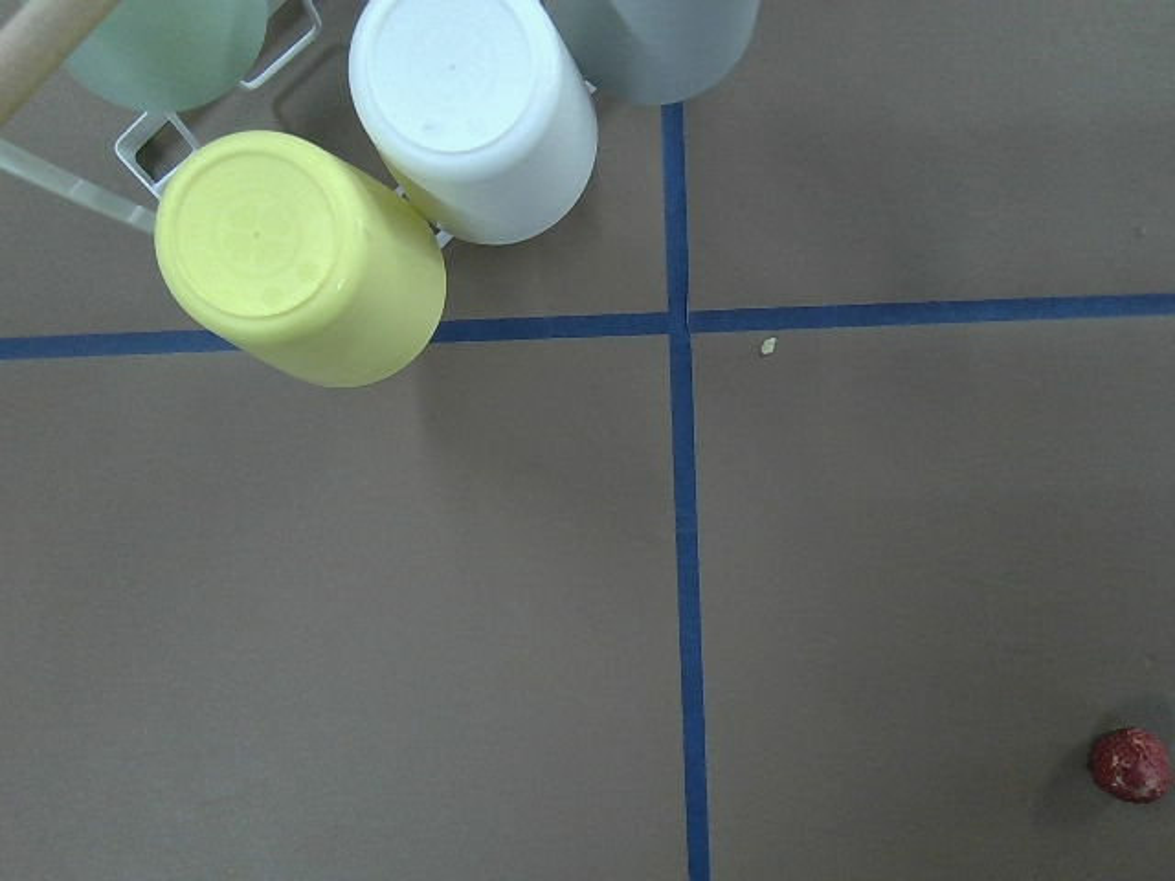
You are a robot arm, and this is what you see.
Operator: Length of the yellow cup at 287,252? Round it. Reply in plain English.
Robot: About 10 cm.
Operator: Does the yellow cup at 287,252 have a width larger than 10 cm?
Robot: no
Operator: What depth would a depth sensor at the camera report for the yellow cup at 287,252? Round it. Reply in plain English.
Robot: 23 cm from the camera.
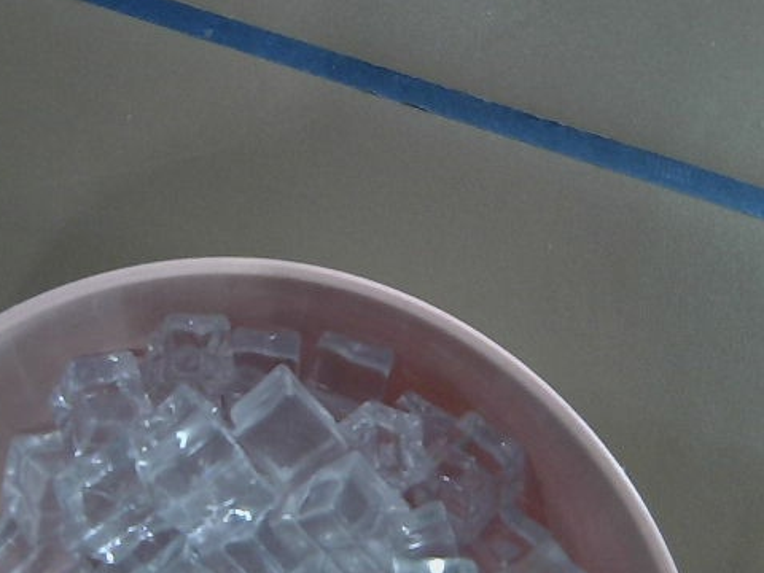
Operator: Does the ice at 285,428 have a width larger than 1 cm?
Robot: yes
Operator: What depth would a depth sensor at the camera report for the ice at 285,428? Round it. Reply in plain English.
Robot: 19 cm from the camera.
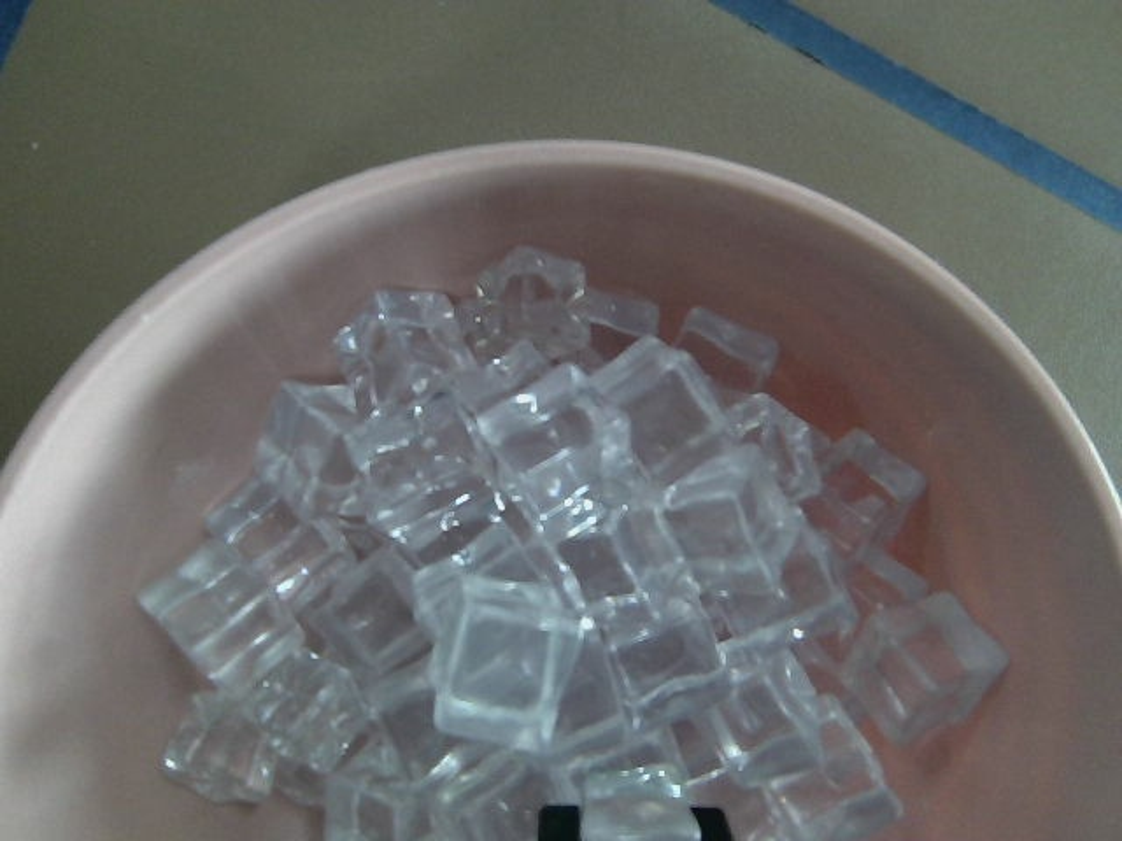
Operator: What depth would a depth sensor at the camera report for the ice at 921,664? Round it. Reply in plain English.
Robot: 17 cm from the camera.
